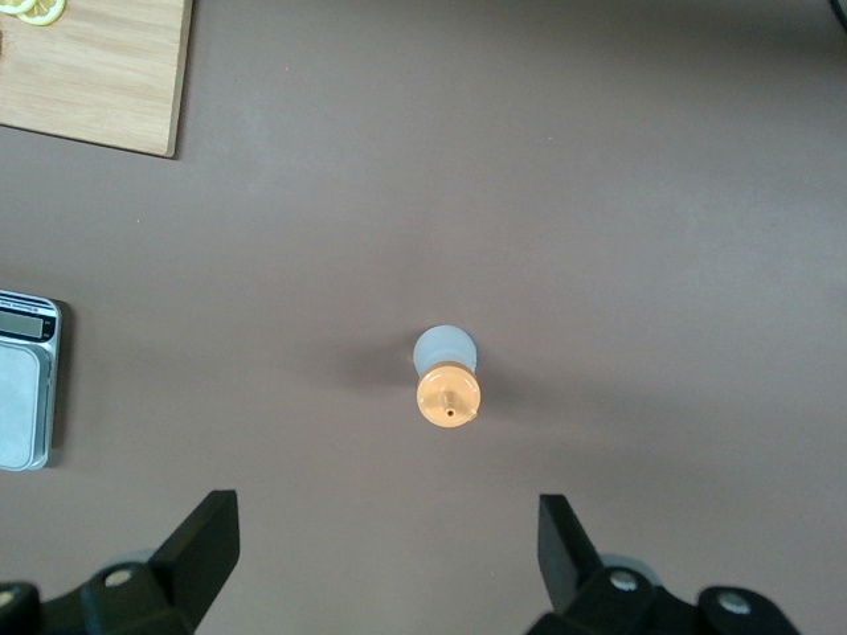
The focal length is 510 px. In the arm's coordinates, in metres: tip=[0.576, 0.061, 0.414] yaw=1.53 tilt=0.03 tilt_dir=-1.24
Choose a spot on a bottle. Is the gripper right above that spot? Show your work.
Bottle: pixel (449, 377)
Spot straight below the gripper: (422, 326)
Offset right in the picture ≈ 0.025 m
Offset up in the picture ≈ -0.021 m
Picture right, in the arm's axes = (cos(yaw), sin(yaw)) = (cos(1.53), sin(1.53)) = (0.041, 0.999)
Picture up, in the arm's axes = (-sin(yaw), cos(yaw)) = (-0.999, 0.041)
Move = offset right · picture right + offset up · picture up = 0.025 · (0.041, 0.999) + (-0.021) · (-0.999, 0.041) = (0.022, 0.024) m
New position = tip + move = (0.576, 0.061) + (0.022, 0.024) = (0.598, 0.085) m
Distance to move = √(0.022² + 0.024²) = 0.033 m
Lined up (within 0.02 m)? 0.033 ≥ 0.02, so no
